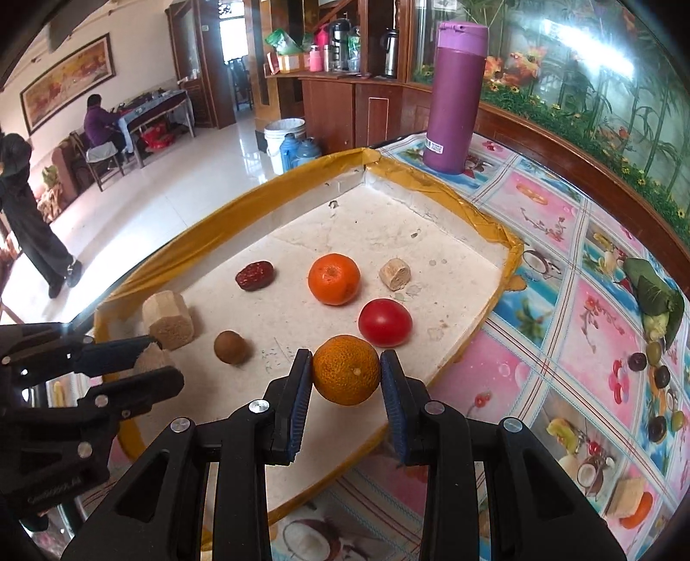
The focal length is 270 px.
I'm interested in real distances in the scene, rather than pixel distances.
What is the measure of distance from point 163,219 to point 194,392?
194.7cm

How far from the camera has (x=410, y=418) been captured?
7.4cm

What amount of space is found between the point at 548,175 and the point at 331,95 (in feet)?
4.103

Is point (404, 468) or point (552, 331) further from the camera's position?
point (552, 331)

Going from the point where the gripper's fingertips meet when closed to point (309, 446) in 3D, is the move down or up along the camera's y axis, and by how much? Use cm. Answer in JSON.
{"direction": "down", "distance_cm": 5.3}

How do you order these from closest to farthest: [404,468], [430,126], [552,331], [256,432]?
[256,432]
[404,468]
[552,331]
[430,126]

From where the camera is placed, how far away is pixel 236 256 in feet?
0.720

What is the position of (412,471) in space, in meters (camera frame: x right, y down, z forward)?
(0.040, 0.104, 0.121)

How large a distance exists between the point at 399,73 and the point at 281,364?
1.385 m

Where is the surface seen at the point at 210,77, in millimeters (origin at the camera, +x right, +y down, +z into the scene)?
(-1667, -2638, 2222)

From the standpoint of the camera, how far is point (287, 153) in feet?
4.748

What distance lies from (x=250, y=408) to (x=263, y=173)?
2074mm

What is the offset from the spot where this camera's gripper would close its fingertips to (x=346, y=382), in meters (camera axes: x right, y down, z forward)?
(0.000, 0.003, -0.024)

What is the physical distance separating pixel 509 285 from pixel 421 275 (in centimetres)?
8.4

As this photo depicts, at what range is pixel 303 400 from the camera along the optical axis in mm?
93

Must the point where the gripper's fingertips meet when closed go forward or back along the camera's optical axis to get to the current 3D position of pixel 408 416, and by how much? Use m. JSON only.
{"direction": "back", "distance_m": 0.054}

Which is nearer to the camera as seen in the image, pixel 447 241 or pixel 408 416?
pixel 408 416

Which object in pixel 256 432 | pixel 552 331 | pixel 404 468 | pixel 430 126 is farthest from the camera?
pixel 430 126

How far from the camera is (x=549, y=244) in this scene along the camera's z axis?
0.234m

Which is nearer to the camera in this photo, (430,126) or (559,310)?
(559,310)

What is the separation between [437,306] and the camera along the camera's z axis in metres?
0.185

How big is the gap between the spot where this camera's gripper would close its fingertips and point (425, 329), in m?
0.072

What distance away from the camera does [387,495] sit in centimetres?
11.3

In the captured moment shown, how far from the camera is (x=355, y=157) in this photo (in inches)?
9.56

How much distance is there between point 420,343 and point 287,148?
1.588 m

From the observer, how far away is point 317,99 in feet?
4.038

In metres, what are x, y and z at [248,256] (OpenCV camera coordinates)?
(-0.082, -0.027, 0.219)
